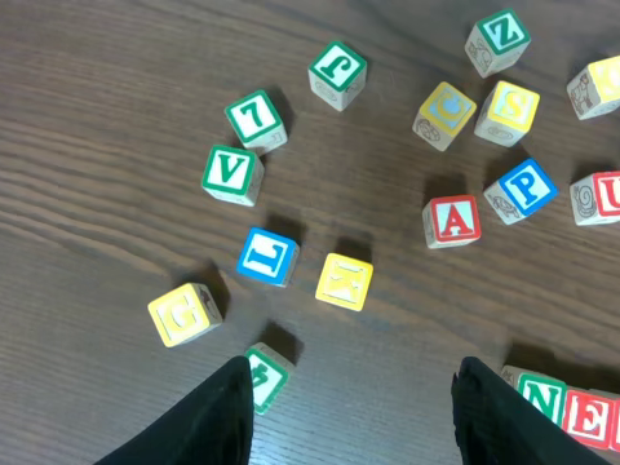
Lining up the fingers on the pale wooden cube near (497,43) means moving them 10.3cm right and 6.3cm up.
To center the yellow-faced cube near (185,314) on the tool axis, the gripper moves 10.1cm left and 8.6cm down.
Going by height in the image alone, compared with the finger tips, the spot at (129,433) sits lower.
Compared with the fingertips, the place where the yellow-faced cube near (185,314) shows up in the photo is higher.
